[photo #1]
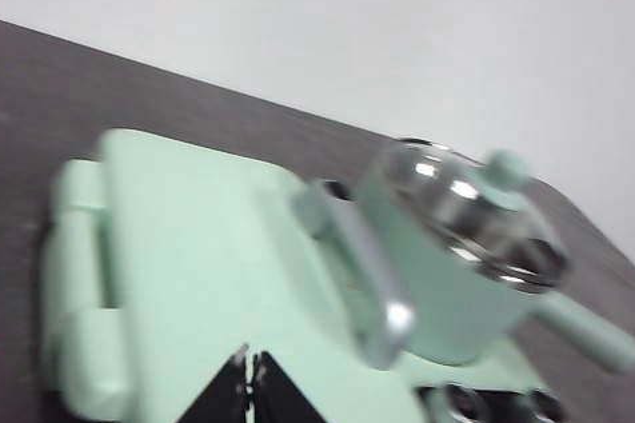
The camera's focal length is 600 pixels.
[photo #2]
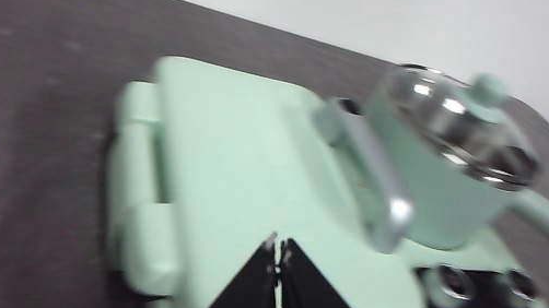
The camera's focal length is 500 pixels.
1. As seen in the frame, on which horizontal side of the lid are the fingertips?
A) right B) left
B
